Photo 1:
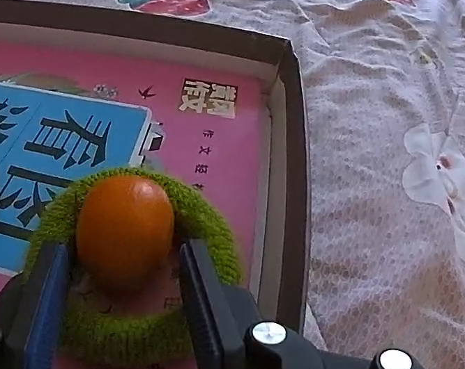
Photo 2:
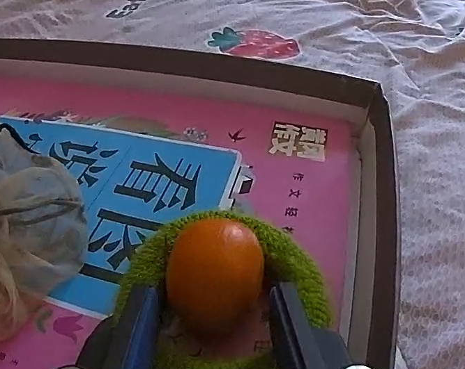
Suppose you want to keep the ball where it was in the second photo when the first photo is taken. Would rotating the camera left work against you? no
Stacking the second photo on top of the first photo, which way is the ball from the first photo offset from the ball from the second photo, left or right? left
